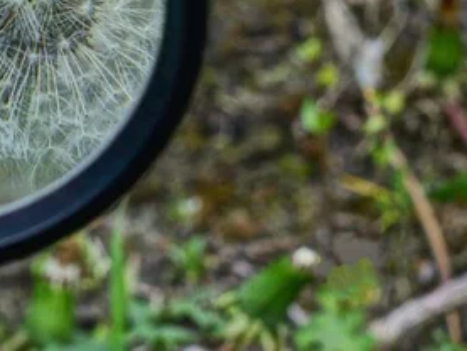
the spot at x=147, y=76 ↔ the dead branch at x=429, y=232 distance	196 mm
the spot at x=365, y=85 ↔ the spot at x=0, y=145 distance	214 mm
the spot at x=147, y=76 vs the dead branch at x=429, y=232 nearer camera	the spot at x=147, y=76
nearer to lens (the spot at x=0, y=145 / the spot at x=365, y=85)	the spot at x=0, y=145
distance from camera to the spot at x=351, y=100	533 mm
